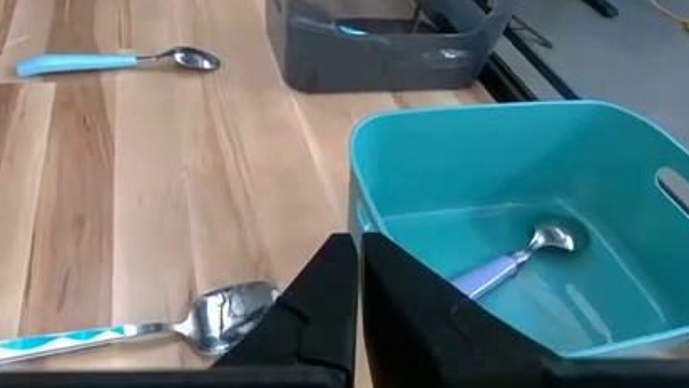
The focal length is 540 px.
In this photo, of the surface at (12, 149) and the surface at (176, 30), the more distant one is the surface at (176, 30).
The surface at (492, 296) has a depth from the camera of 32.4 centimeters.
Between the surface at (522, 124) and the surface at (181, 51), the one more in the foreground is the surface at (522, 124).
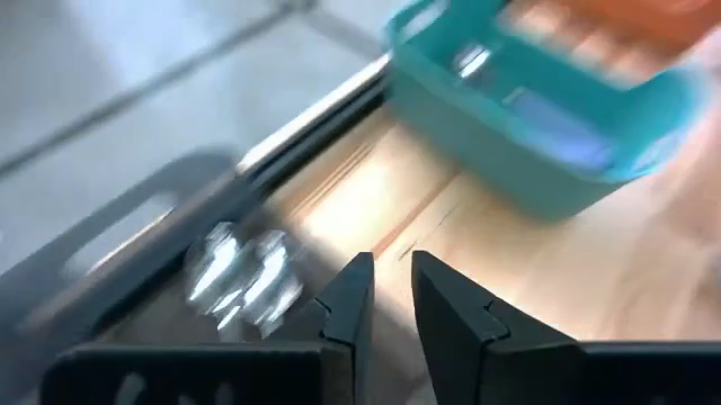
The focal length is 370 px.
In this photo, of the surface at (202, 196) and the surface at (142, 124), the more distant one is the surface at (142, 124).
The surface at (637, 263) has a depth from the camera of 25.8 centimeters.
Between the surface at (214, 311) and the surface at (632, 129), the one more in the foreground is the surface at (214, 311).
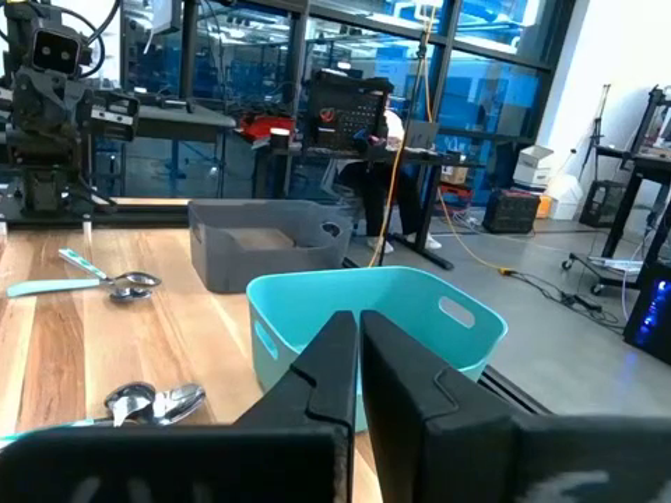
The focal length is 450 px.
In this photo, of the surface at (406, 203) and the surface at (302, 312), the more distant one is the surface at (406, 203).
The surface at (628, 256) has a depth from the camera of 373.7 centimeters.
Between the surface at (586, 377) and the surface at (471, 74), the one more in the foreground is the surface at (586, 377).
